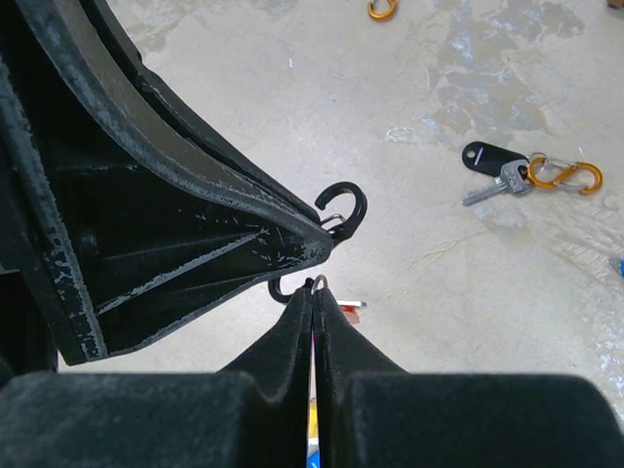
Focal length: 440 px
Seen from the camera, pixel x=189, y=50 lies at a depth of 15 inches.
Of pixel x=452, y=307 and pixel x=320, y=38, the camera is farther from pixel x=320, y=38.
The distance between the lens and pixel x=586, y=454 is 1 inch.
